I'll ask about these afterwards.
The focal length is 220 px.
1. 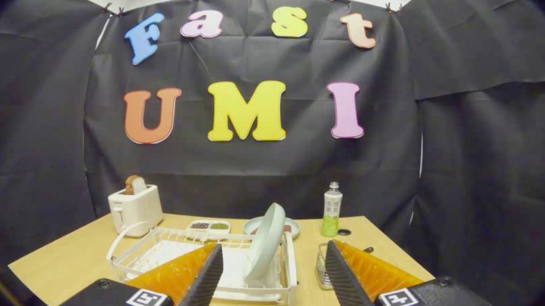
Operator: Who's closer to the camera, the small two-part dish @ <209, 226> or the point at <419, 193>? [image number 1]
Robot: the small two-part dish @ <209, 226>
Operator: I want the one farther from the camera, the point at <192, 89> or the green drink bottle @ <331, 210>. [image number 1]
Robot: the point at <192, 89>
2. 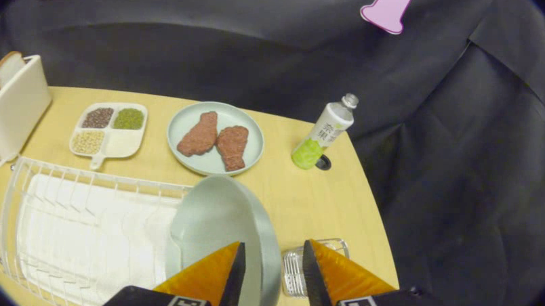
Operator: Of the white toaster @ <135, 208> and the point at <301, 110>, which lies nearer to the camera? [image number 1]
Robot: the white toaster @ <135, 208>
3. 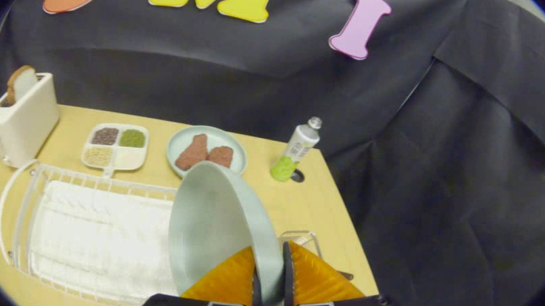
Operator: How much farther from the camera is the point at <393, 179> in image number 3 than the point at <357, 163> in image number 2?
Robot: 9.3 in
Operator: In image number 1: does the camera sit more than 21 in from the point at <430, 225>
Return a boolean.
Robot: true
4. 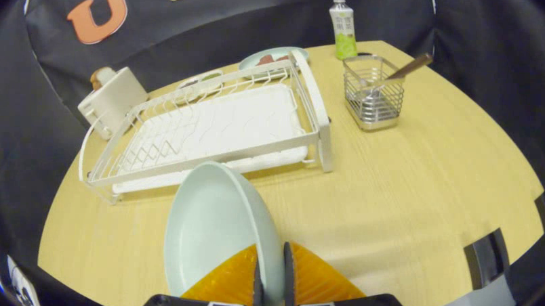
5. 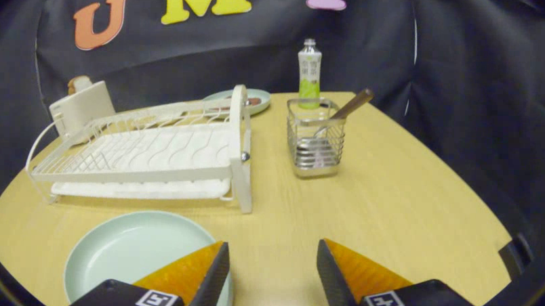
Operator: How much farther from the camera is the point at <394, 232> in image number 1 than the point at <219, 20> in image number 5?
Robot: 11.3 in
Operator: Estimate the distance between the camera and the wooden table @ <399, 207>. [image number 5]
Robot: 9.7 in
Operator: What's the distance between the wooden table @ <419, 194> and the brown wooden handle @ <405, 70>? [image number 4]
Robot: 7.1 in
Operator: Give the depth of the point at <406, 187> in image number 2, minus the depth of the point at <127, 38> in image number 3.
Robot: 12.6 in
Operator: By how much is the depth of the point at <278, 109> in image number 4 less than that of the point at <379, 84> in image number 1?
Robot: 21.3 in
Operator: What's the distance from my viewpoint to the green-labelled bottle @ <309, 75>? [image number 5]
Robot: 19.9 in
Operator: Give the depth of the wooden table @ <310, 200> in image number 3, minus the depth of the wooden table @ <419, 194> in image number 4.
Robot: 14.0 in
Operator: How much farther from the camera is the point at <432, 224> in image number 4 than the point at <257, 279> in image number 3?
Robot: 3.7 in
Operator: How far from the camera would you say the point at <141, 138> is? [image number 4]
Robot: 18.0 in
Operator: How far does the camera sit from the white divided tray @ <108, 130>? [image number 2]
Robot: 15.1 in
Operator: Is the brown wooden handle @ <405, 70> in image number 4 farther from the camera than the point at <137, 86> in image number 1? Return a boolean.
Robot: false
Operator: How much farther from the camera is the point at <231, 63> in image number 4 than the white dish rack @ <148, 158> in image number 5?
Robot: 15.2 in
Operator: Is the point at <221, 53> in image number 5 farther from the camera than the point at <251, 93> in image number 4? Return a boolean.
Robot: true
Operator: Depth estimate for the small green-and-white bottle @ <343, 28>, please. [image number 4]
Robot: 17.1 in
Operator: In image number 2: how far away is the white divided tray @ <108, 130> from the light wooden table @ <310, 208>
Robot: 19.1 in
